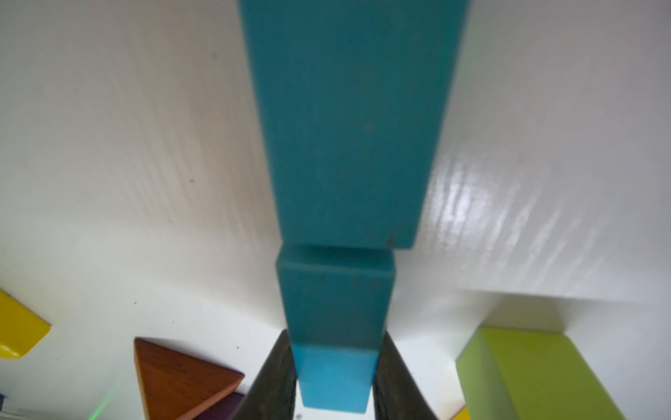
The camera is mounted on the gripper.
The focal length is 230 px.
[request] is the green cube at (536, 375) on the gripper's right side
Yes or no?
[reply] yes
